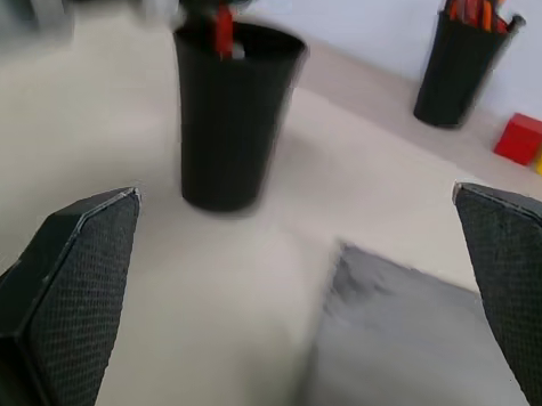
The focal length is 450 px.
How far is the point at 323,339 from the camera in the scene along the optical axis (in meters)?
0.24

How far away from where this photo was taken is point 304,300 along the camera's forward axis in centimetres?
26.2

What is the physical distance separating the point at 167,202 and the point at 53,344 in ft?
0.86

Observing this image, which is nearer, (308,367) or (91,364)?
(91,364)

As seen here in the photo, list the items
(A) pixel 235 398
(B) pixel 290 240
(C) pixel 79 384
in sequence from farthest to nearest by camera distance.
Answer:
(B) pixel 290 240 > (A) pixel 235 398 > (C) pixel 79 384

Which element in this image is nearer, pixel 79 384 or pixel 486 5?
pixel 79 384

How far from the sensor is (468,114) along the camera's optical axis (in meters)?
0.53

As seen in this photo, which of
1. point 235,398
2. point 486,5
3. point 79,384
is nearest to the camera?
point 79,384

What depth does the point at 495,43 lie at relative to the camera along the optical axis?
1.509 ft

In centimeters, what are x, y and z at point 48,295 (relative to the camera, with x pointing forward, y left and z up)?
(6.0, 3.0, -1.3)

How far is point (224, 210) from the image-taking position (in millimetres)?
307

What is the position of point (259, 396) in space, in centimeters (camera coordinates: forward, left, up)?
(20.8, 0.5, -8.7)

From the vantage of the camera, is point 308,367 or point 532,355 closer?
point 532,355

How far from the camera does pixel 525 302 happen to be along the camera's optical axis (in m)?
0.08

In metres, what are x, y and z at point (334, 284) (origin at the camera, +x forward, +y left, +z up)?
(0.275, -0.038, -0.049)

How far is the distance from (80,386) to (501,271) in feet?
0.25

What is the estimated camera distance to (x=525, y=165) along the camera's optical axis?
0.48 meters

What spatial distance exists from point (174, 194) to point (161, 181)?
1.8 centimetres

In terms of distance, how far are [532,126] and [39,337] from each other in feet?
1.70

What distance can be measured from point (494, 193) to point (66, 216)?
8.0cm

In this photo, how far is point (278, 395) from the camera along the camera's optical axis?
21.0 centimetres

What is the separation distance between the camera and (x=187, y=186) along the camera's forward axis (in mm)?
304
